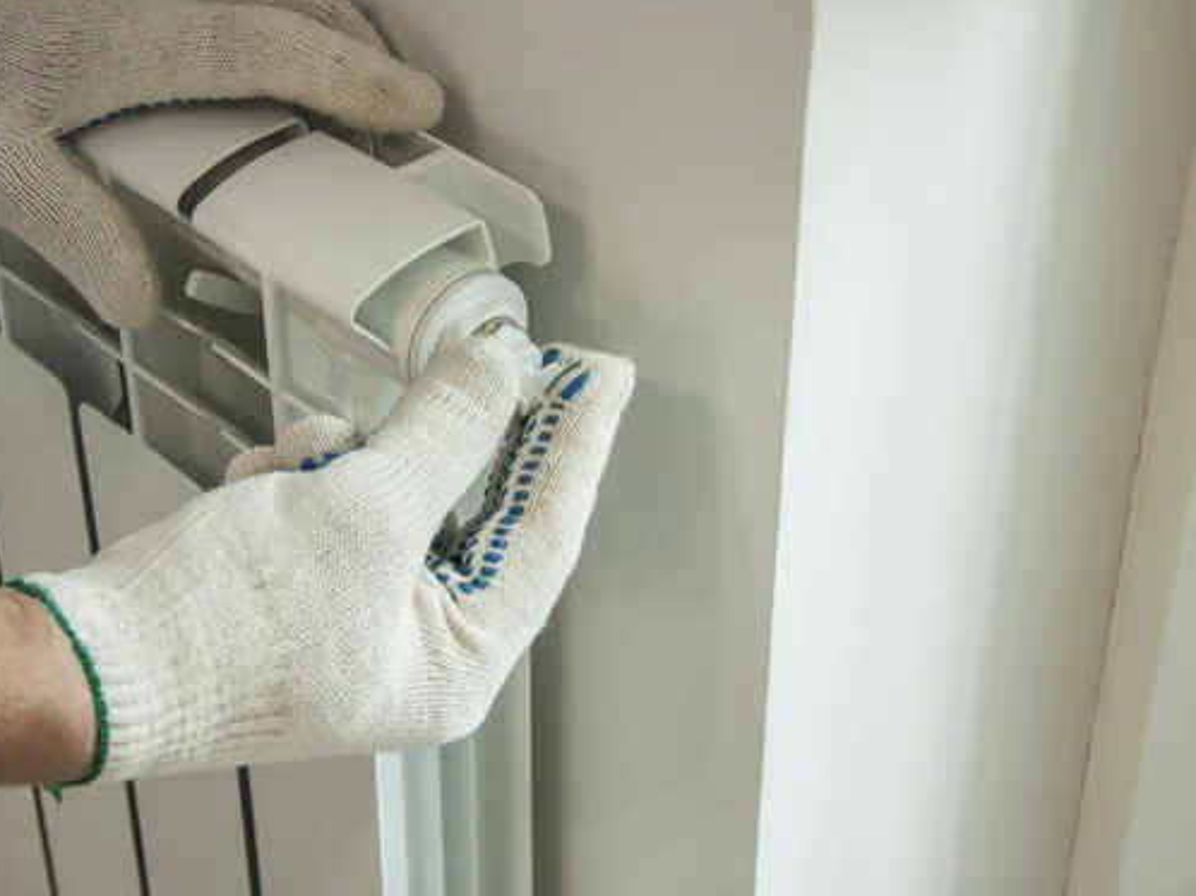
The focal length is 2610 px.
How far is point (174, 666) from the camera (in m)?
0.776
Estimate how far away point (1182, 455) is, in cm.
99.0
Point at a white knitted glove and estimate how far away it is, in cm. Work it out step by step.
Location: (344, 575)
Edges: (99, 714), (628, 397)
Size in the image = √((628 − 99)² + (714 − 397)²) = 617 px
True size ≈ 19.0 cm
Depth = focal length × true size / size in the image = 2610 × 19.0 / 617 = 80.4 cm
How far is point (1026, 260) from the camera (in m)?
0.926
